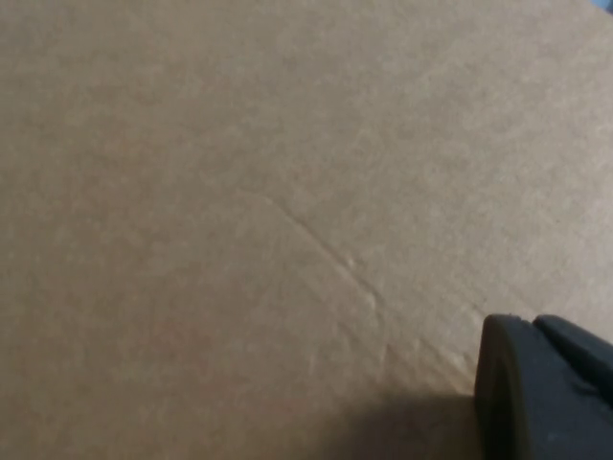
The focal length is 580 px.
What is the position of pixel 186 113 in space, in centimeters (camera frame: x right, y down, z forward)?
(-3.0, -3.3, 15.4)

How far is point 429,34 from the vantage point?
0.200 m

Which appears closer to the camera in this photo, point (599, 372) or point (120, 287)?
point (599, 372)

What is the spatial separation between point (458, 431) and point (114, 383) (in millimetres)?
69

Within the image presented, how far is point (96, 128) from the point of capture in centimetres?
14.6

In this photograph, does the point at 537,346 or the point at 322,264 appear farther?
the point at 322,264

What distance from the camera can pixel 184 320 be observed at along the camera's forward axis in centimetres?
12.2

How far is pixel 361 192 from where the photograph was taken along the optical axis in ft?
0.501

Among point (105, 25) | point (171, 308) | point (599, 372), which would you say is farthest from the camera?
point (105, 25)

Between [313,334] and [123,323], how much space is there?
4.0 centimetres

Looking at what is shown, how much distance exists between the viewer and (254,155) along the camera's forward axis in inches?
5.97

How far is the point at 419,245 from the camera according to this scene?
0.146 metres

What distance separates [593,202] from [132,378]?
5.21 inches

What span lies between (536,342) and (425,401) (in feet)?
0.100

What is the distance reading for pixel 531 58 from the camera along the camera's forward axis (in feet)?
0.660

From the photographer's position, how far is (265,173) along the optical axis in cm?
14.9

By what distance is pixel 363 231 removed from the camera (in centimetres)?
14.5

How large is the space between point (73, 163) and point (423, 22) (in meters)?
0.129

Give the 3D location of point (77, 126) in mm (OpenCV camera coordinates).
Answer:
(-55, -28, 145)

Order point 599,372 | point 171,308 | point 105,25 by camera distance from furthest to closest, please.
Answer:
point 105,25 → point 171,308 → point 599,372

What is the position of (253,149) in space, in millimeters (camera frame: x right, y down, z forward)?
(-12, -23, 153)

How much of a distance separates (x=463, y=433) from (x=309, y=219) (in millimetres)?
60

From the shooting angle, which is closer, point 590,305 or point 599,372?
point 599,372
